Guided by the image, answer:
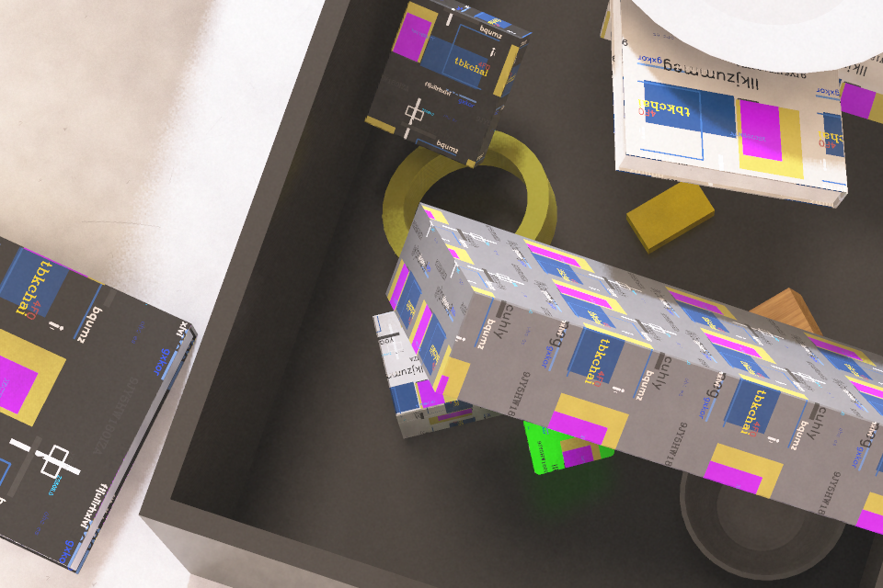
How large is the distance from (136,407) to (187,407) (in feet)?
0.66

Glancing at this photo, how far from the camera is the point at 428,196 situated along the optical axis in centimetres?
192.6

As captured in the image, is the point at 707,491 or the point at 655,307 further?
the point at 707,491

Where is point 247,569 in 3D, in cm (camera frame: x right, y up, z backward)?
(-10.9, -15.6, -174.7)

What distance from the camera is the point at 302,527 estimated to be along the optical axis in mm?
1881

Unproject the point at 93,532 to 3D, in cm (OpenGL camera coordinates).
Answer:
(-21.2, -14.6, -188.3)

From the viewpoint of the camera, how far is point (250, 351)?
5.799ft

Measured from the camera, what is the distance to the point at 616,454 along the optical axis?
188.2 cm

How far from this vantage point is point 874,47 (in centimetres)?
173.6

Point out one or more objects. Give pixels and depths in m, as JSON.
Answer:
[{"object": "block", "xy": [670, 215], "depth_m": 1.901}]

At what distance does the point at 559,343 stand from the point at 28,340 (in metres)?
0.45

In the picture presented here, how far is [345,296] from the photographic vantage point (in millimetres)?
1913

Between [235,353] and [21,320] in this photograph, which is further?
[21,320]

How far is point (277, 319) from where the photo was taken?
5.974 ft

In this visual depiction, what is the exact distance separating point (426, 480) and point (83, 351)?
0.734 ft

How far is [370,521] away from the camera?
188.0cm

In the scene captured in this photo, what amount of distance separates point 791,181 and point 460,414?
0.883ft
